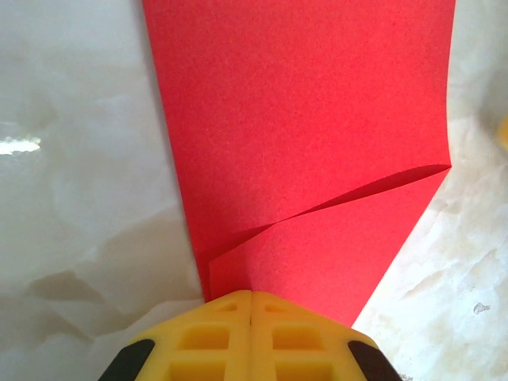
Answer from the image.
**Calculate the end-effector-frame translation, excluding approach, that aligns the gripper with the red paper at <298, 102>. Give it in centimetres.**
1.3 cm to the right and 5.7 cm up, roughly.

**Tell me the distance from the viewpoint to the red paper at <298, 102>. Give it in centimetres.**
The depth is 8.4 cm.

